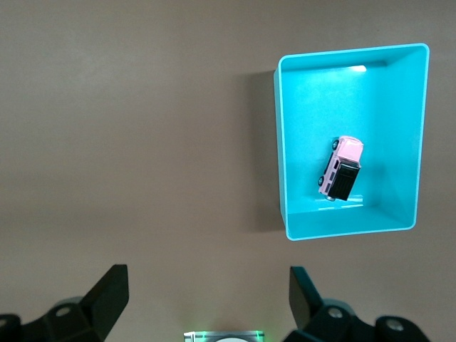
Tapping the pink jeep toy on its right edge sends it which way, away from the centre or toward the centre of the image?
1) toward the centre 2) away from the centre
1) toward the centre
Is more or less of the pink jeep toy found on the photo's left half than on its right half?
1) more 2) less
2) less
